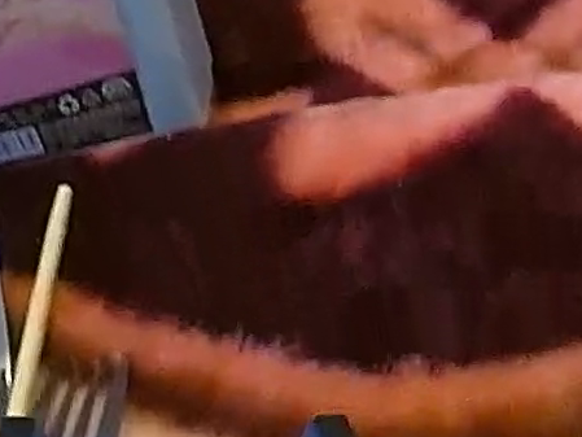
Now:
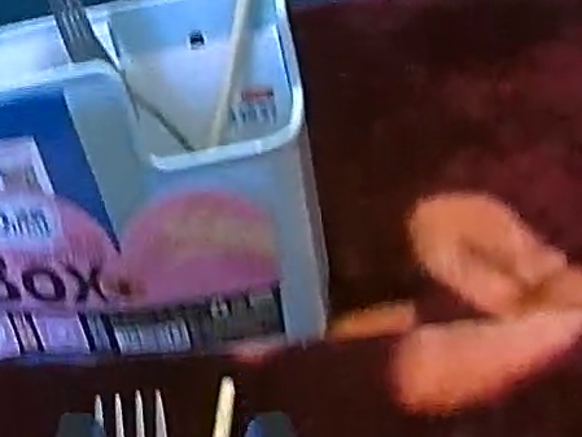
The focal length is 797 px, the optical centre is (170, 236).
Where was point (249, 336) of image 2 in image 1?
[110, 136]
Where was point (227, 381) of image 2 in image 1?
[76, 184]
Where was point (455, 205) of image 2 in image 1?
out of view
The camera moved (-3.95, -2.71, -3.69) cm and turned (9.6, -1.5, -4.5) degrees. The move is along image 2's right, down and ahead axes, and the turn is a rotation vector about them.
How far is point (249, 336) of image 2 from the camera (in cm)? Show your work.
Same point in image 1: (110, 136)
Lens distortion: small
Without the rotation = (110, 136) rotated by (-9.6, 1.5, 4.5) degrees = (134, 266)
Parallax in x = 134 - 249 = -115 px
Pixels from centre = 134 - 170 = -36 px
Depth = (focal length · move right - pixels from centre · move ahead) / parallax = (797 · (-3.95) - (-36) · (-3.69)) / (-115) = (-3148.15 - 132.84) / (-115) = -3280.99 / (-115) = 28.5 cm
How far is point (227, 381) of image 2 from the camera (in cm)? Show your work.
Same point in image 1: (76, 184)
Lens distortion: small
Without the rotation = (76, 184) rotated by (-9.6, 1.5, 4.5) degrees = (96, 311)
Parallax in x = 96 - 227 = -131 px
Pixels from centre = 96 - 170 = -74 px
Depth = (focal length · move right - pixels from centre · move ahead) / parallax = (797 · (-3.95) - (-74) · (-3.69)) / (-131) = (-3148.15 - 273.06) / (-131) = -3421.21 / (-131) = 26.1 cm
